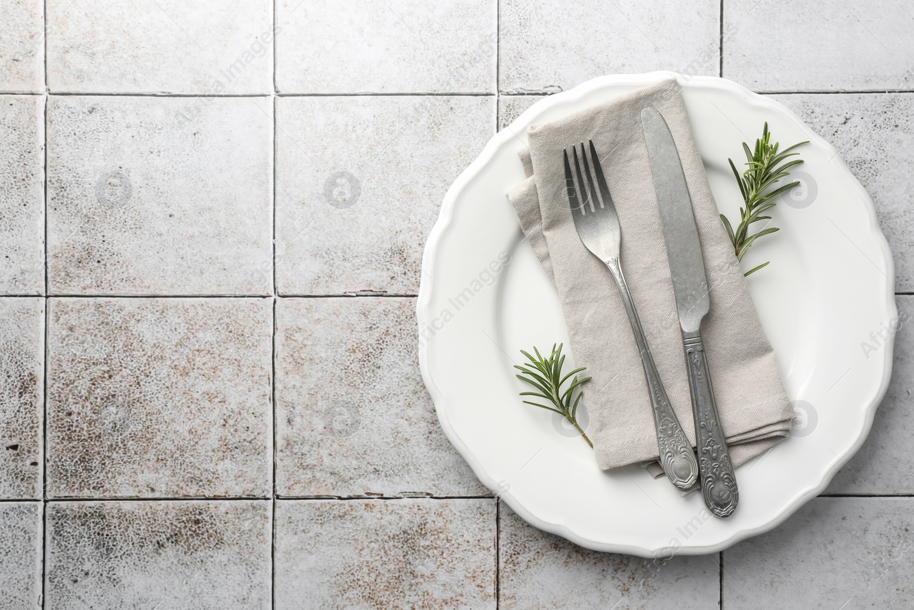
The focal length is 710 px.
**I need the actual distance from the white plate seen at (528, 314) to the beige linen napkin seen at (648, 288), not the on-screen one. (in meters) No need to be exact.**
0.07 m

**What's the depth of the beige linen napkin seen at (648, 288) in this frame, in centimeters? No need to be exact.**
40 cm

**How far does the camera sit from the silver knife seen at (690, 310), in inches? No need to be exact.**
16 in

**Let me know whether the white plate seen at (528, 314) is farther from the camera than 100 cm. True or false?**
false

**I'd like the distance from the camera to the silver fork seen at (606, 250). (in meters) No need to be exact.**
0.40 m

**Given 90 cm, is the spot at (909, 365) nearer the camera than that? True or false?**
true

